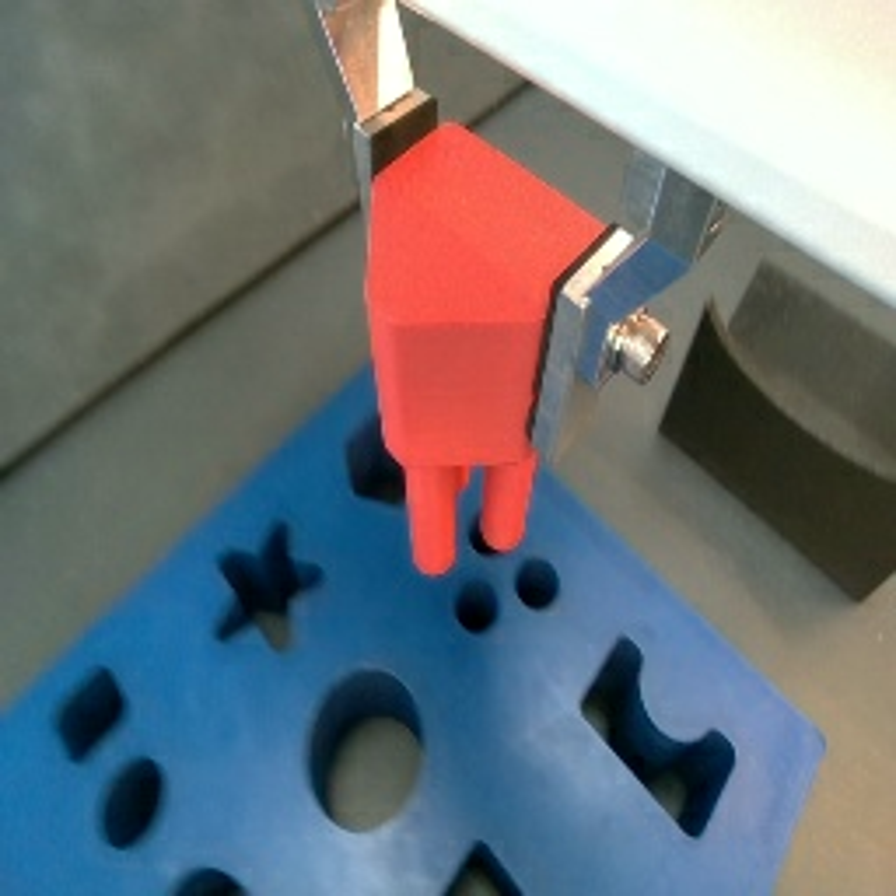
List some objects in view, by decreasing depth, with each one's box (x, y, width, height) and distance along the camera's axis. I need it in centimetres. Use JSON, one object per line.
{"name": "black curved block", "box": [662, 304, 234, 294], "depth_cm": 25.7}
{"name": "blue shape sorting board", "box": [0, 374, 822, 522], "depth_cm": 19.8}

